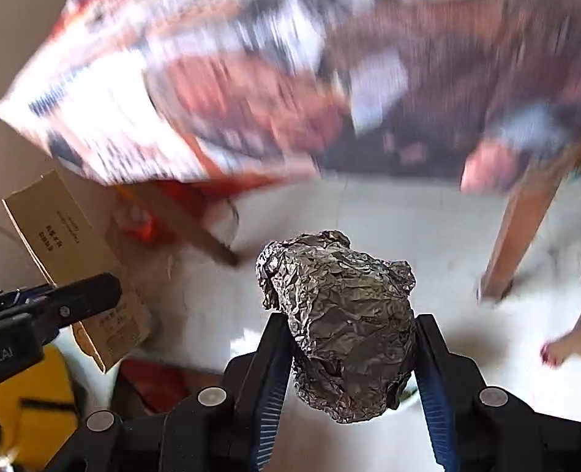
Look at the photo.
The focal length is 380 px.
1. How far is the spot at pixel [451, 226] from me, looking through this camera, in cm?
~87.6 centimeters.
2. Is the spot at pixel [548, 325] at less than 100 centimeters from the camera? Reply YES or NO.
YES.
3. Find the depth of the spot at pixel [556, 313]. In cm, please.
~69.0 centimeters.
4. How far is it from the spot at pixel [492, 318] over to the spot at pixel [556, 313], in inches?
~6.2 inches.
